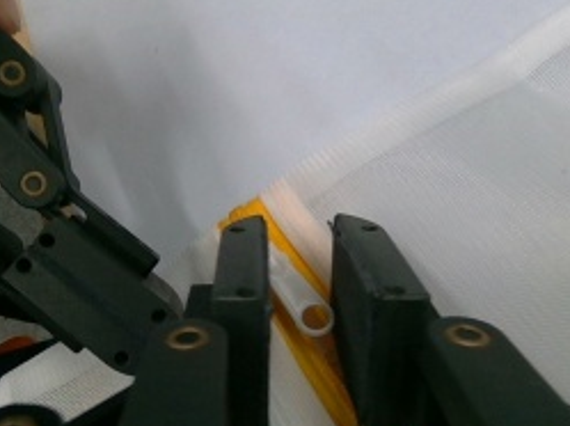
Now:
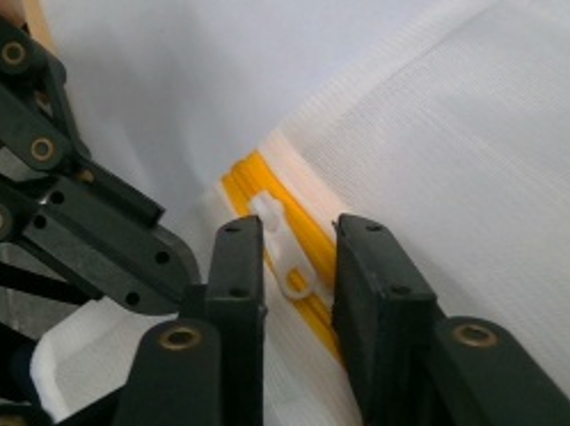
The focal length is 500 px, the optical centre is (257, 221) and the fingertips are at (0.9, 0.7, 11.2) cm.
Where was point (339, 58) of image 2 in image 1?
[350, 112]
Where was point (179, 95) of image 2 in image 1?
[172, 122]
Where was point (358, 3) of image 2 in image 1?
[372, 57]
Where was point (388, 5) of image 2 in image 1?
[403, 65]
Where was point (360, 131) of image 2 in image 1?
[370, 189]
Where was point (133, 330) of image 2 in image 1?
[101, 381]
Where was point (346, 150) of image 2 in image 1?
[355, 205]
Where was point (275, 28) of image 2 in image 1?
[283, 69]
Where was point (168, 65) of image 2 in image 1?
[161, 87]
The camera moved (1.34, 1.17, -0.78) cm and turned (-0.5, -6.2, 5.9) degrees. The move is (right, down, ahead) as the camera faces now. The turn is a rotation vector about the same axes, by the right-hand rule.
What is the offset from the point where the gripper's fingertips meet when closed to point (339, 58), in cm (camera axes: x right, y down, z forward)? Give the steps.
Match in image 1: (350, 112)
Lens distortion: small
Without the rotation = (350, 112) rotated by (0.5, 6.2, -5.9) degrees = (395, 93)
Parallax in x = 395 - 339 = 56 px
Pixels from centre = 395 - 257 = 138 px
Depth = (focal length * move right - pixels from centre * move ahead) / parallax = (500 * 1.34 - 138 * (-0.78)) / 56 = (670 - (-107.64)) / 56 = 777.64 / 56 = 13.9 cm
Right of the camera = (x - centre x) * depth / focal length = (339 - 257) * 13.9 / 500 = 2.3 cm
Down from the camera = (y - centre y) * depth / focal length = (58 - 221) * 13.9 / 500 = -4.5 cm
Offset = (right, down, depth) - fingertips = (2.3, -4.5, 13.9) - (0.9, 0.7, 11.2) = (1.4, -5.2, 2.7) cm
Between the fingers? no
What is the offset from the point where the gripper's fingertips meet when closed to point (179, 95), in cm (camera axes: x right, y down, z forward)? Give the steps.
Match in image 1: (172, 122)
Lens distortion: small
Without the rotation = (172, 122) rotated by (0.5, 6.2, -5.9) degrees = (217, 125)
Parallax in x = 217 - 179 = 38 px
Pixels from centre = 217 - 257 = -40 px
Depth = (focal length * move right - pixels from centre * move ahead) / parallax = (500 * 1.34 - (-40) * (-0.78)) / 38 = (670 - 31.2) / 38 = 638.8 / 38 = 16.8 cm
Right of the camera = (x - centre x) * depth / focal length = (179 - 257) * 16.8 / 500 = -2.6 cm
Down from the camera = (y - centre y) * depth / focal length = (95 - 221) * 16.8 / 500 = -4.2 cm
Offset = (right, down, depth) - fingertips = (-2.6, -4.2, 16.8) - (0.9, 0.7, 11.2) = (-3.5, -4.9, 5.6) cm
Between the fingers? no
